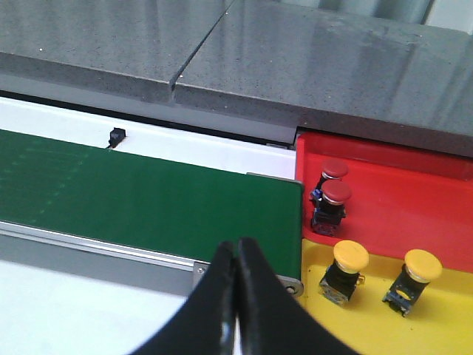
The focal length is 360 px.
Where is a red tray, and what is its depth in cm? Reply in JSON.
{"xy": [411, 201], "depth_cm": 58.4}
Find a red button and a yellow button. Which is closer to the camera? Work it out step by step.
Red button: pixel (335, 168), depth: about 50.6 cm
Yellow button: pixel (350, 254), depth: about 39.2 cm
Depths: 39.2 < 50.6
Closer to the camera: yellow button
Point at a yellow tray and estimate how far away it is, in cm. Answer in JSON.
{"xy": [437, 327], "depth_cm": 42.0}
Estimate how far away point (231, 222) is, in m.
0.419
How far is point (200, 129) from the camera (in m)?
0.671
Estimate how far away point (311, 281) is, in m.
0.452
